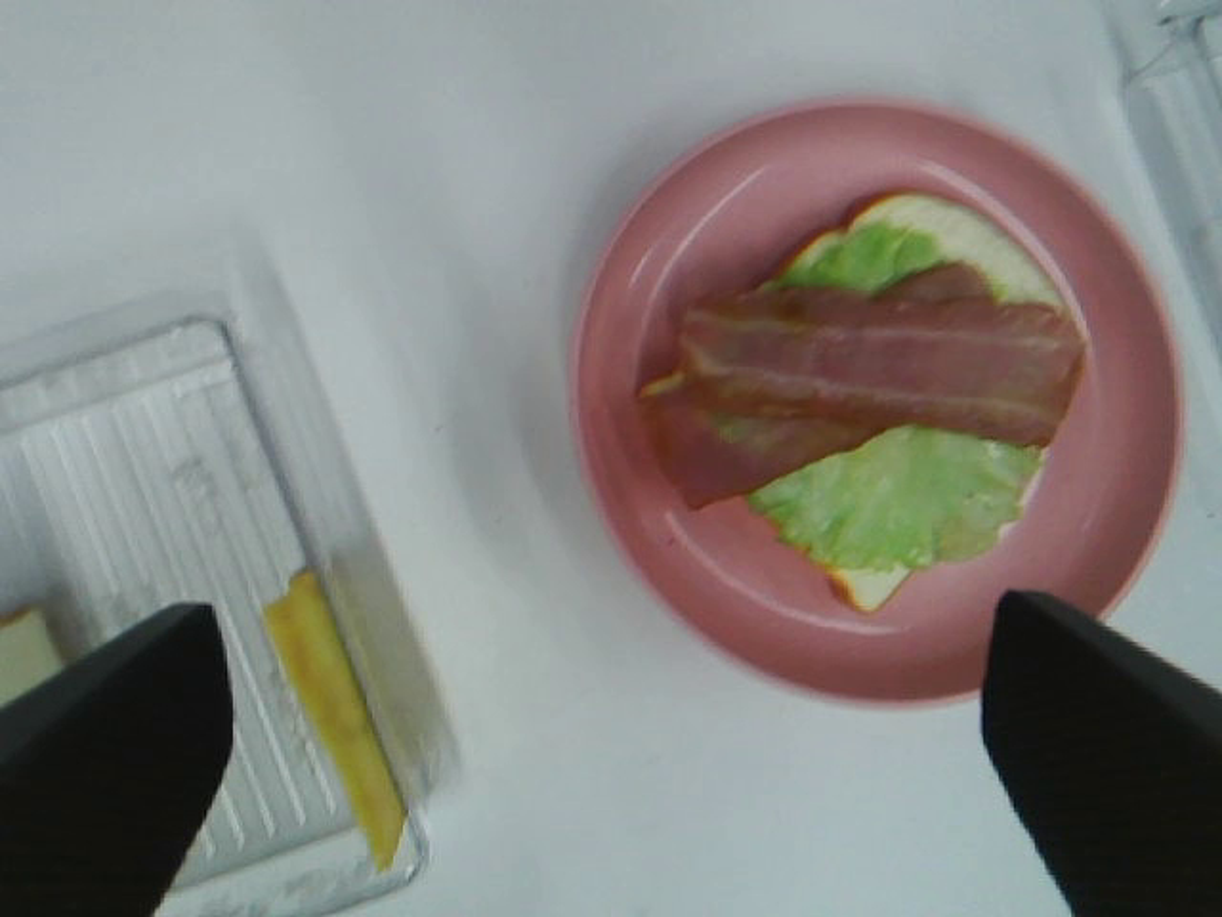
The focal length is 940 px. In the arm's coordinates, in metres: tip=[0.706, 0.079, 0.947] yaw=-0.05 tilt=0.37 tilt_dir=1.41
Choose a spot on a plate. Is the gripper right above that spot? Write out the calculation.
Plate: pixel (783, 176)
Where the gripper would land: (567, 507)
Error right in the picture ≈ 0.074 m
Error up in the picture ≈ 0.119 m
Picture right, in the arm's axes = (cos(yaw), sin(yaw)) = (cos(-0.05), sin(-0.05)) = (0.999, -0.050)
Picture up, in the arm's axes = (-sin(yaw), cos(yaw)) = (0.050, 0.999)
Move = error right × picture right + error up × picture up = 0.074 × (0.999, -0.050) + 0.119 × (0.050, 0.999) = (0.080, 0.115) m
Target = tip + move = (0.706, 0.079) + (0.080, 0.115) = (0.786, 0.194) m
Length of the move = √(0.080² + 0.115²) = 0.140 m
Lined up (within 0.02 m)? 0.140 ≥ 0.02, so no
